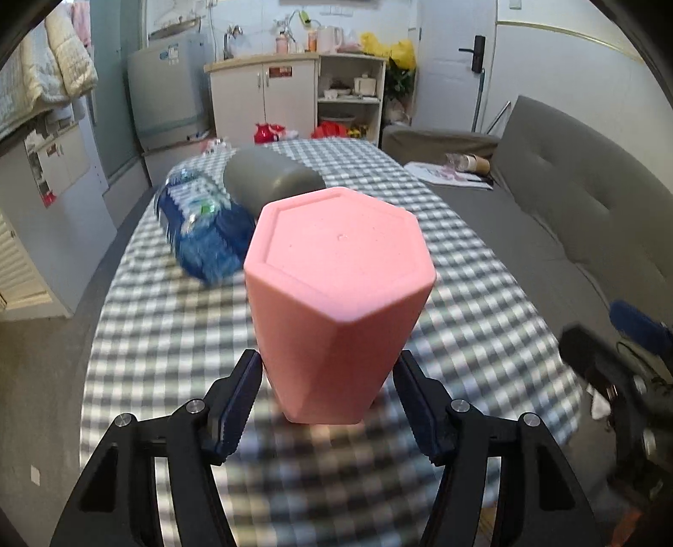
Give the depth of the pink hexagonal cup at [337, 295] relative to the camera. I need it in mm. 61 millimetres
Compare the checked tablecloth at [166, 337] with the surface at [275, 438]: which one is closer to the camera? The surface at [275, 438]
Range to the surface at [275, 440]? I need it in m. 0.121 metres
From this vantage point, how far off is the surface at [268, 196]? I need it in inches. 8.2 inches
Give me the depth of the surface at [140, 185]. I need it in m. 1.421 metres
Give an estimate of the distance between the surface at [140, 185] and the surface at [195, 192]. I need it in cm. 187.1 centimetres
